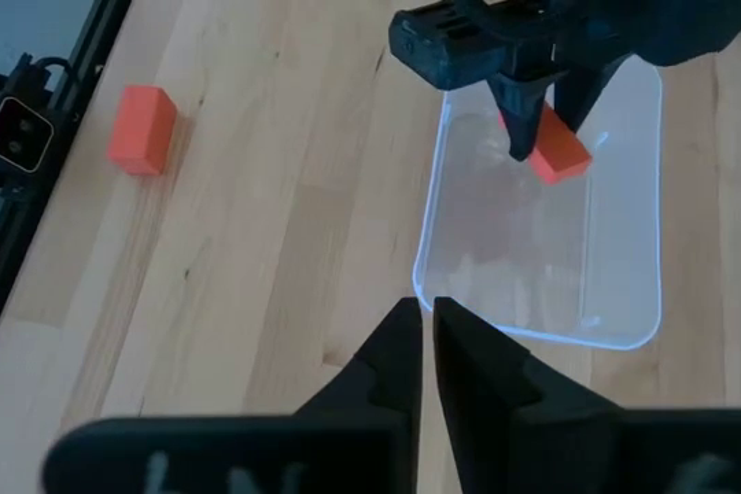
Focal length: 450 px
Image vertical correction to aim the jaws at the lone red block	up
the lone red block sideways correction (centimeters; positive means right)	-19.4
